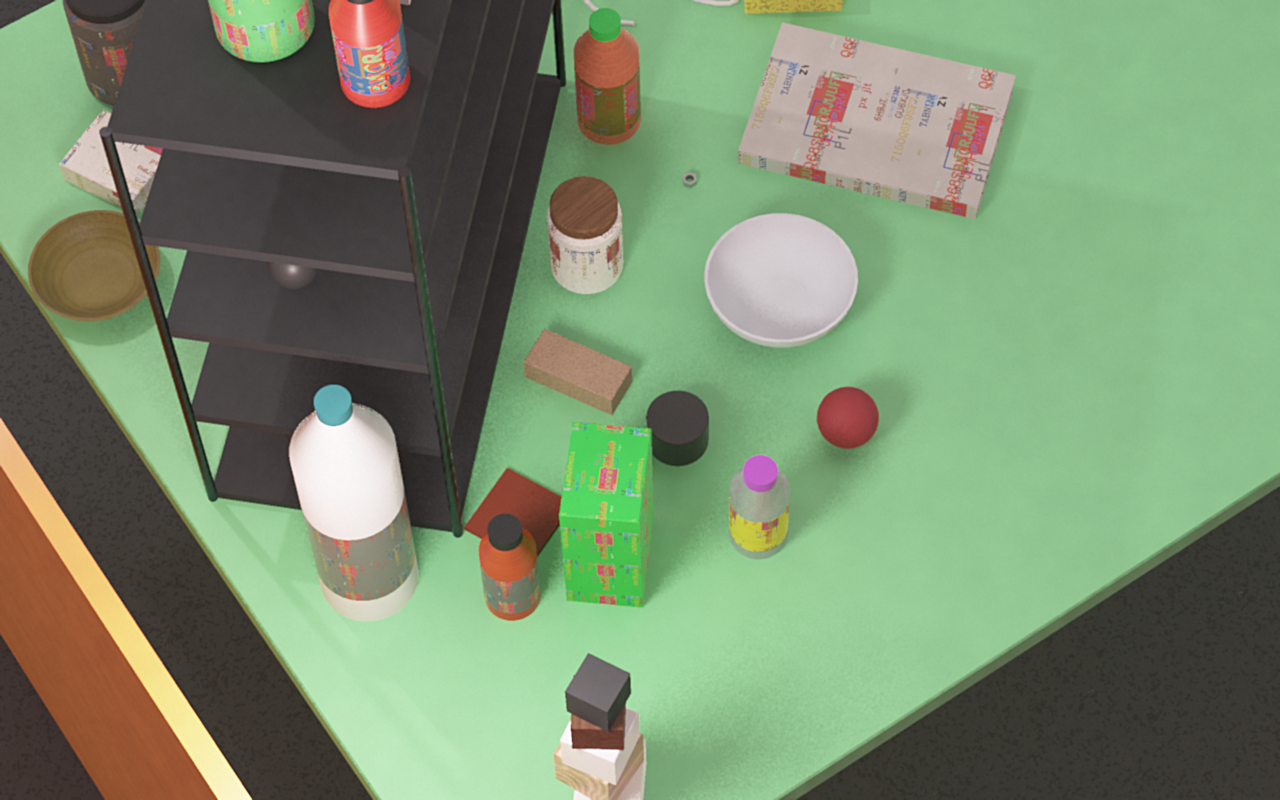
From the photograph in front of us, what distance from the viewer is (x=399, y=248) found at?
7.606ft

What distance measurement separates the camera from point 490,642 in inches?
103.18

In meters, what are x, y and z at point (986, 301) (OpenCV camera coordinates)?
(0.325, -0.093, 2.792)

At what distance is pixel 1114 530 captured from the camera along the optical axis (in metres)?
2.667

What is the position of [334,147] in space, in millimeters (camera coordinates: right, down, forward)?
(-226, -187, 2198)

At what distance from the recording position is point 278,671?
3.521 m

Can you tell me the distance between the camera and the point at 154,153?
9.383 ft

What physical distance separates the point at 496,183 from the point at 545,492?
283mm

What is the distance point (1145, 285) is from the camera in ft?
9.179

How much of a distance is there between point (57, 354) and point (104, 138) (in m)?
1.583

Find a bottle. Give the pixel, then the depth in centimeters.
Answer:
(607, 80), 280.0 centimeters

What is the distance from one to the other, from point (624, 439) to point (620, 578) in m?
0.133

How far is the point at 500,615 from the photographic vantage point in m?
2.626

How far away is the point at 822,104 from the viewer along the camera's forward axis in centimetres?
288.5

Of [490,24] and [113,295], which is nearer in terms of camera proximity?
[490,24]

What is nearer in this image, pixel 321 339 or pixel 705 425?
pixel 321 339

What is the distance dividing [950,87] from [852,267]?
0.807 feet

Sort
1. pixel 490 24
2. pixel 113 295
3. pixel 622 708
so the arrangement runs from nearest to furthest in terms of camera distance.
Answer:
pixel 622 708 → pixel 490 24 → pixel 113 295
